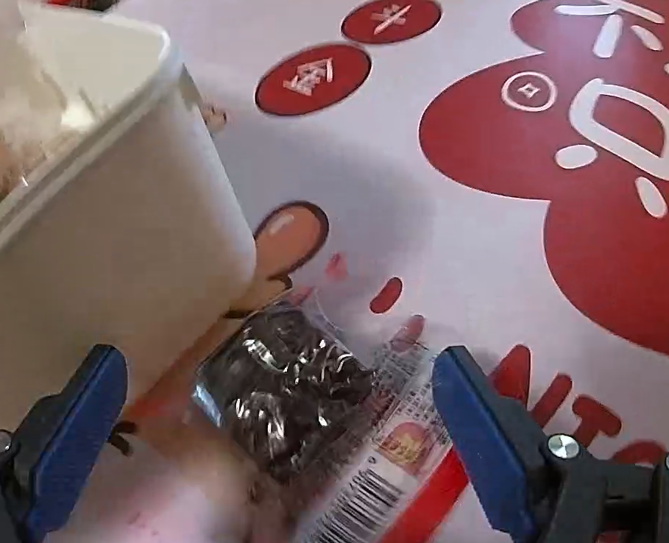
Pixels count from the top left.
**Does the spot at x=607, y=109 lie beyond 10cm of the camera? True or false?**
True.

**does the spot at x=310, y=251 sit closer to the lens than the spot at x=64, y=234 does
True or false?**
False.

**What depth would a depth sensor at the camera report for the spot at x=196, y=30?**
27.7cm.

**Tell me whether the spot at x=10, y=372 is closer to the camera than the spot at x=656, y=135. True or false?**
True.

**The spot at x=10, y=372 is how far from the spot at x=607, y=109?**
23.4cm.

